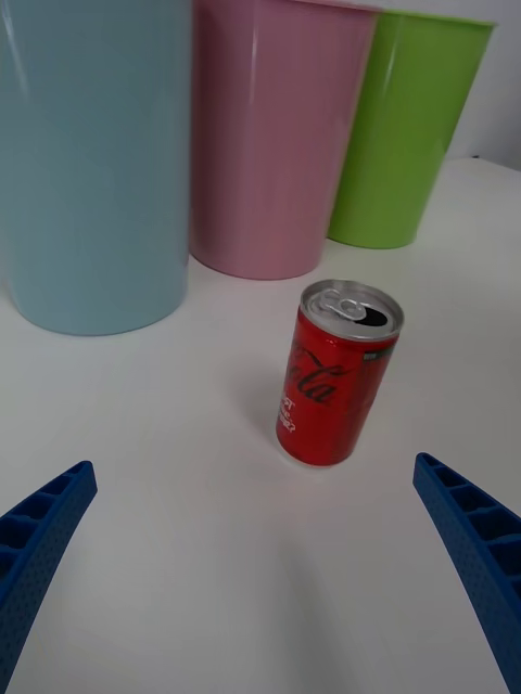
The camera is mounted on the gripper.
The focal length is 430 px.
Lengthwise, the can comes in at around 112 millimeters.
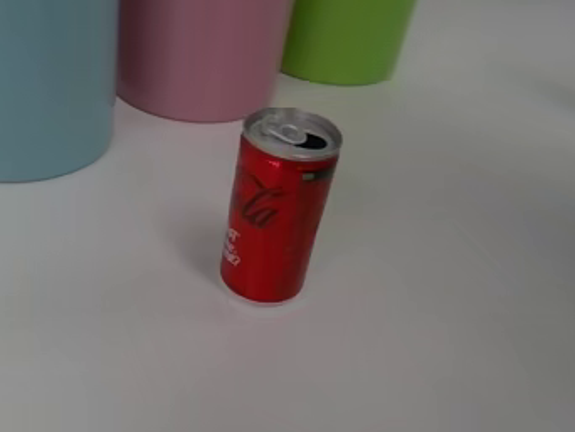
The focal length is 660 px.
Lengthwise, the small red aluminium can comes in at around 111 millimeters.
